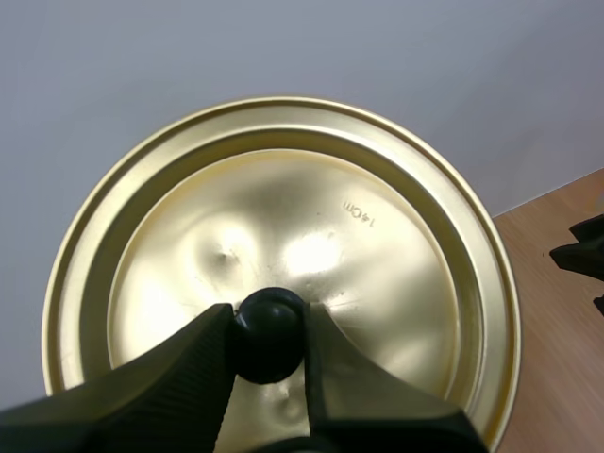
**Question:** How far are the surface at 335,21 and the surface at 524,261 from each other, in centimeters?
**Answer:** That's roughly 41.6 cm.

**Question:** What's the distance from my viewpoint to the surface at 2,156, in centimeters?
**Answer:** Estimated at 25.0 cm.

**Question:** What's the camera depth reading for the surface at 31,56, in centimeters?
**Answer:** 22.7 cm.

**Question:** Depth of the surface at 324,41 from the viewer, in centimeters?
**Answer:** I'd say 23.5 cm.

**Question:** what is distance of the surface at 524,261 to the camera
(in centimeters)
**Answer:** Around 48.9 cm.

**Question:** Can you tell how far the surface at 331,33 is from the camera, in centimeters?
**Answer:** About 23.2 cm from the camera.

**Question:** how far between the surface at 331,33 and the surface at 31,56
(in centimeters)
**Answer:** I'd say 18.8 cm.

